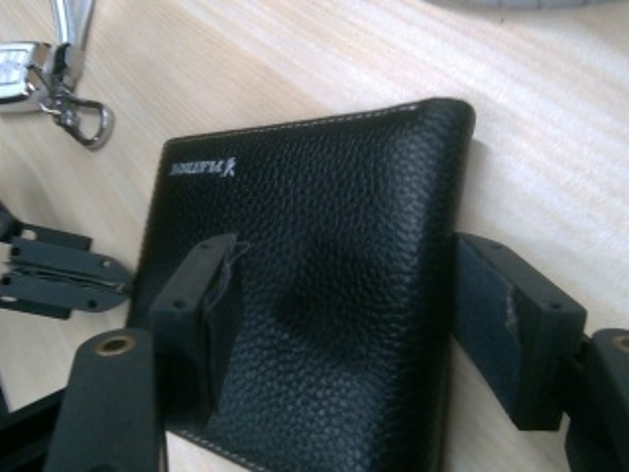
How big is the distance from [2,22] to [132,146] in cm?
19.7

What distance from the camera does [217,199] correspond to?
0.457 feet

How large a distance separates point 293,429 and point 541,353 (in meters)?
0.066

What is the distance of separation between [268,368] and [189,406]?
4.7 centimetres

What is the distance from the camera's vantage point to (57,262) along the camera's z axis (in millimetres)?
147

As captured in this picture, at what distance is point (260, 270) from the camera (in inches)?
4.90

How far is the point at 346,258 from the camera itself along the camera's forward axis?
111mm

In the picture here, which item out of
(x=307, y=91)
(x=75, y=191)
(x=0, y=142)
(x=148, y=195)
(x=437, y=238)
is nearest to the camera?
(x=437, y=238)

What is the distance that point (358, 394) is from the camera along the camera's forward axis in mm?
102

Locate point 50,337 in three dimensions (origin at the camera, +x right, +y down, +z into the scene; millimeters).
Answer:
(-120, 46, 190)

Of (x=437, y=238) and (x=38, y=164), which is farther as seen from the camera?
(x=38, y=164)

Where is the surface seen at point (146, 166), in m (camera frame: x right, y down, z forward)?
(-0.072, -0.030, 0.182)

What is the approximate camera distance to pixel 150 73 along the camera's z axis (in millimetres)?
194

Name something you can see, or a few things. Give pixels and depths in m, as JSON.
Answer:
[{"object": "black leather wallet", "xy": [333, 244], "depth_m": 0.114}, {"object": "silver fob", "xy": [16, 73], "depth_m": 0.224}]

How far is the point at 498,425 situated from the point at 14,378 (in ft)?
0.683

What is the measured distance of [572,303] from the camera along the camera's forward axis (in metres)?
0.066

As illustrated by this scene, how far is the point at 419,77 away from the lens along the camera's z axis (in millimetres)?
130

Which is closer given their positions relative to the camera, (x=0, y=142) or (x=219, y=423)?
(x=219, y=423)
